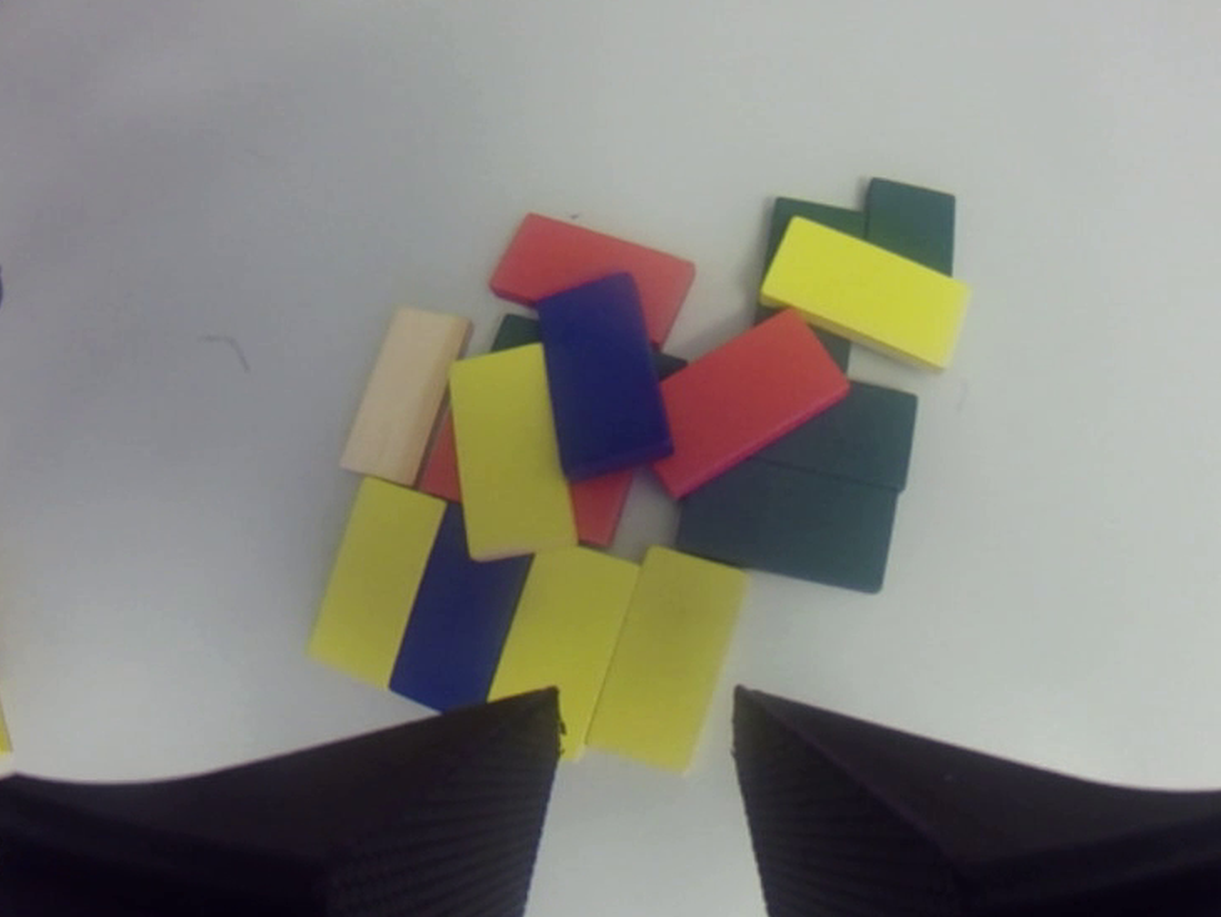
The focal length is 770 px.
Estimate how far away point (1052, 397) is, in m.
0.156
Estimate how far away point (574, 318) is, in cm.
15.3
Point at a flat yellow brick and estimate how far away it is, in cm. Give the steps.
Pixel: (669, 643)
Edges: (634, 760), (700, 560)
Size in pixels = sqrt((700 - 634)^2 + (760 - 560)^2) = 211 px
Physical size ≈ 4.1 cm
Depth = focal length * physical size / size in pixels = 770 * 4.1 / 211 = 15.0 cm
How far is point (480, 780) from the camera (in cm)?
8.8
